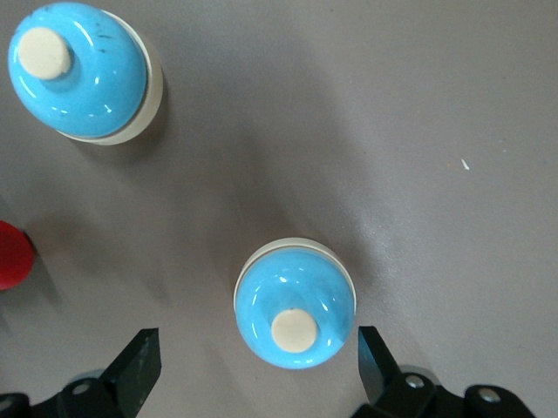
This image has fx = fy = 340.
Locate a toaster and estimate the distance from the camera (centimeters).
I can't find the toaster in this picture.
